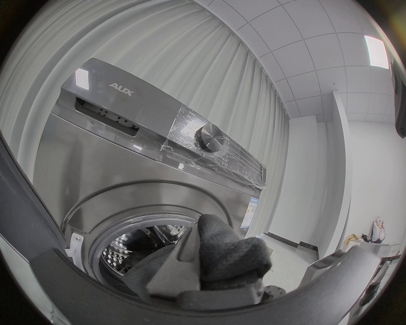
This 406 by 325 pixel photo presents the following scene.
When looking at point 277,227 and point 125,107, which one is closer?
point 125,107

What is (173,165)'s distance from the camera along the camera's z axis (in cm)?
18.9

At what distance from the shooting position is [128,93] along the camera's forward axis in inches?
5.38

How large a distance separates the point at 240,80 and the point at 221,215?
1.459 metres

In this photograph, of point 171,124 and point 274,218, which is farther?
point 274,218

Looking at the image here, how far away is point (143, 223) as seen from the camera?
0.166 metres

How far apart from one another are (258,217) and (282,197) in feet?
3.062

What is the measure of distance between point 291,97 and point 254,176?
8.821 feet

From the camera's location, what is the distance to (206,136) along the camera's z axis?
206 mm

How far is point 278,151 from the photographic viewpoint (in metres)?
1.772

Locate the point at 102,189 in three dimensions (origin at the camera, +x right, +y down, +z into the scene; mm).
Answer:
(-156, 44, 132)

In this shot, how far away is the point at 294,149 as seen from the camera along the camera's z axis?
2048 mm

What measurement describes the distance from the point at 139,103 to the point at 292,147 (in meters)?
2.958

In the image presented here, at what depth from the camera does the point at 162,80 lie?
2.044 ft

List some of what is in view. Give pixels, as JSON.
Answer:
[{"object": "bunched black garment", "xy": [228, 252]}]

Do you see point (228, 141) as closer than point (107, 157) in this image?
No

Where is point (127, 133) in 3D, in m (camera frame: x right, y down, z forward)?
(-0.116, -0.044, 0.145)

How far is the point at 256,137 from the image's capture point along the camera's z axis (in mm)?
1273
